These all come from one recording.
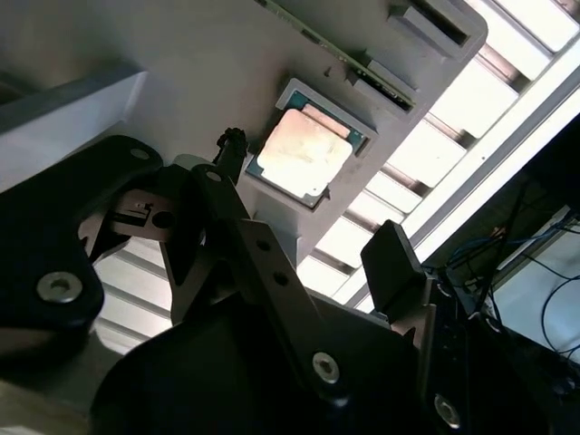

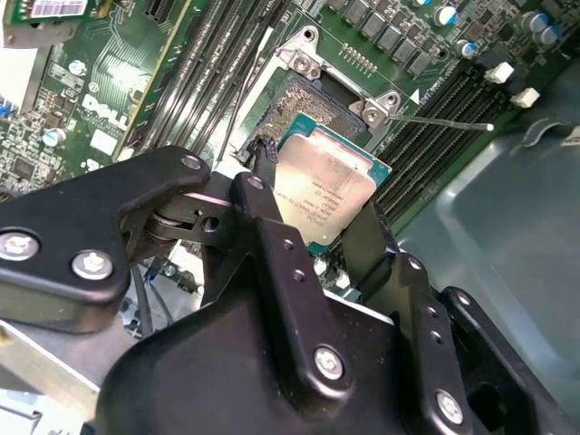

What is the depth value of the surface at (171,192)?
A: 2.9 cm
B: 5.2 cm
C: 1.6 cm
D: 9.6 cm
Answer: D
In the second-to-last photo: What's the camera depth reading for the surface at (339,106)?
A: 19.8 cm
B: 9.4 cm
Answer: A
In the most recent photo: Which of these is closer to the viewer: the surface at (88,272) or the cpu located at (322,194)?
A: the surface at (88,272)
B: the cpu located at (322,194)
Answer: A
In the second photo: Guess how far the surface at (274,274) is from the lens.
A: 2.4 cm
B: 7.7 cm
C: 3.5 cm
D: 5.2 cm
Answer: B
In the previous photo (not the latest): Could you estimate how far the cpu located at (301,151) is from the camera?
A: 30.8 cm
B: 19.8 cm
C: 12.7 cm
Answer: B
